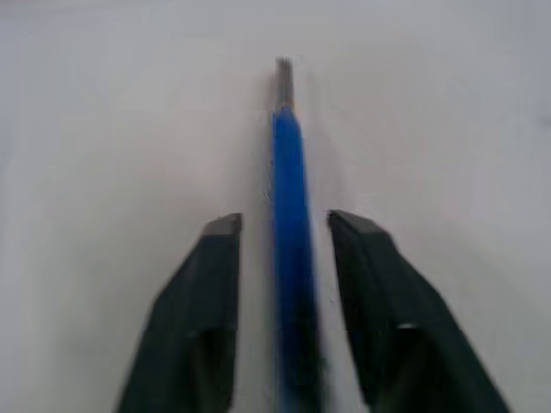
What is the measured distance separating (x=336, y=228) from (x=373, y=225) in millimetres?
10

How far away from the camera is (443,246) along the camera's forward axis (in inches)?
4.41

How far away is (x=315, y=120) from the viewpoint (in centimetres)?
15.2

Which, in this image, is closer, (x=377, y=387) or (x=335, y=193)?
(x=377, y=387)

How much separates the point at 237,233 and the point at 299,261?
0.082 ft

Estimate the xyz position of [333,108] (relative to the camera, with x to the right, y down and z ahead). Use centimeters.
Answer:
(2.9, -4.4, 15.4)

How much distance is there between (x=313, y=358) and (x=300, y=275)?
0.073 ft

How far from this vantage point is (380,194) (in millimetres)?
127

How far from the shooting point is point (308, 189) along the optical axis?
13.3 cm

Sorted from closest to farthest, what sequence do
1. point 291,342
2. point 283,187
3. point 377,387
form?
point 377,387 < point 291,342 < point 283,187

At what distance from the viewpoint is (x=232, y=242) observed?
0.08 m

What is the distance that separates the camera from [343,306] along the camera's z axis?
0.265 ft

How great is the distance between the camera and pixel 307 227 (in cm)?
10.7

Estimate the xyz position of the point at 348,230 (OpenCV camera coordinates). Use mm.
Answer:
(19, 6, 80)

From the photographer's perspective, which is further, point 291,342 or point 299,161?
point 299,161

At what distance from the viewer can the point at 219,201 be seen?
0.438 ft

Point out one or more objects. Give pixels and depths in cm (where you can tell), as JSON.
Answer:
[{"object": "slim blue pen-shaped cutter", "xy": [291, 257], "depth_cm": 10.1}, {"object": "pale tabletop", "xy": [448, 112]}]
